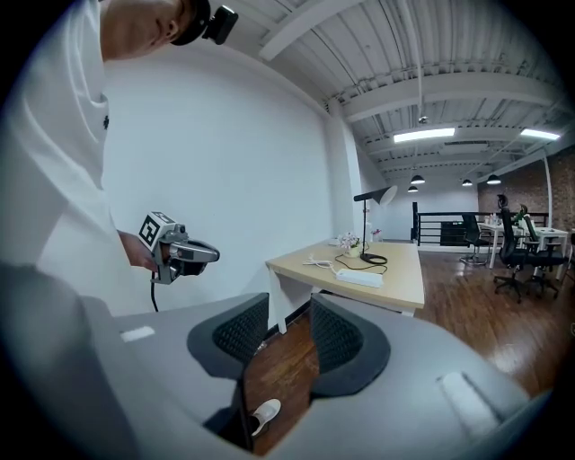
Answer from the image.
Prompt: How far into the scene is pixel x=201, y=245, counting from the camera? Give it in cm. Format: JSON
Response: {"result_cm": 30.5}

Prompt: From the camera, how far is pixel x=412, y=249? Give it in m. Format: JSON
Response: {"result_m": 0.914}

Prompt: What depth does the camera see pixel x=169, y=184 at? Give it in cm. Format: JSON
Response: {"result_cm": 58.2}

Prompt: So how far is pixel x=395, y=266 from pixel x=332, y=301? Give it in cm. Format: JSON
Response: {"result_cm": 88.2}

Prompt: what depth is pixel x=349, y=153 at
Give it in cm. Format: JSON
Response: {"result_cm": 178.0}

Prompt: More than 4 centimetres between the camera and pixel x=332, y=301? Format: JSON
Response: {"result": true}

